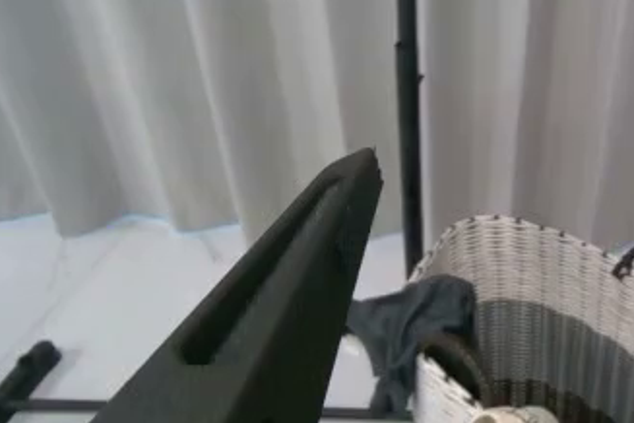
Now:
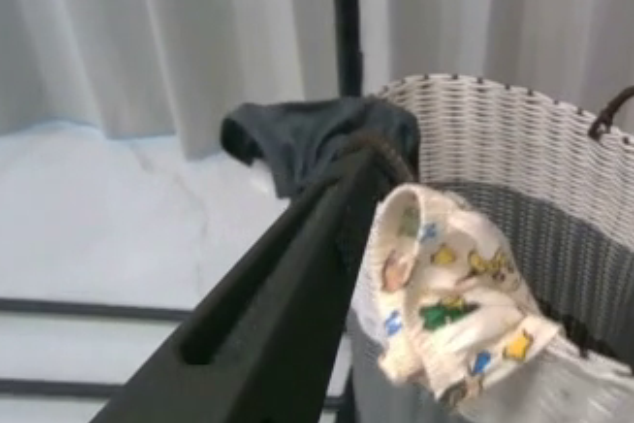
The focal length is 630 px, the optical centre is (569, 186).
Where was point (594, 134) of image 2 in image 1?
[617, 274]
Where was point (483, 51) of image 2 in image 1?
[512, 150]
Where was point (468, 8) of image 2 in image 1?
[497, 113]
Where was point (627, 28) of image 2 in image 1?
out of view
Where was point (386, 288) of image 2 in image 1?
out of view
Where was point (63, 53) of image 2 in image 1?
[138, 158]
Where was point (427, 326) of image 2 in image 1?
out of view
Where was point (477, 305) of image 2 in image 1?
out of view
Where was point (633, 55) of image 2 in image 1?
out of view
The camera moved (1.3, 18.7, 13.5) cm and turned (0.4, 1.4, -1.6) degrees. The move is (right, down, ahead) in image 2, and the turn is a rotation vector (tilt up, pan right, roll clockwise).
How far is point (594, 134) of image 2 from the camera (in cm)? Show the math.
Same point in image 1: (617, 274)
Lens distortion: small
Corrected for the turn = (617, 274) rotated by (-0.4, -1.4, 1.6) degrees = (599, 279)
Shift in y = 279 − 134 = 145 px
Pixels from centre = 279 − 186 = 93 px
Depth = (focal length × move down − pixels from centre × move ahead) / shift = (630 × 18.7 − 93 × 13.5) / 145 = (11781 − 1255.5) / 145 = 10525.5 / 145 = 72.6 cm
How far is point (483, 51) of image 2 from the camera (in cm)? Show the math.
Same point in image 1: (512, 150)
Lens distortion: small
Corrected for the turn = (512, 150) rotated by (-0.4, -1.4, 1.6) degrees = (497, 153)
Shift in y = 153 − 51 = 102 px
Pixels from centre = 153 − 186 = -33 px
Depth = (focal length × move down − pixels from centre × move ahead) / shift = (630 × 18.7 − (-33) × 13.5) / 102 = (11781 − (-445.5)) / 102 = 12226.5 / 102 = 119.9 cm
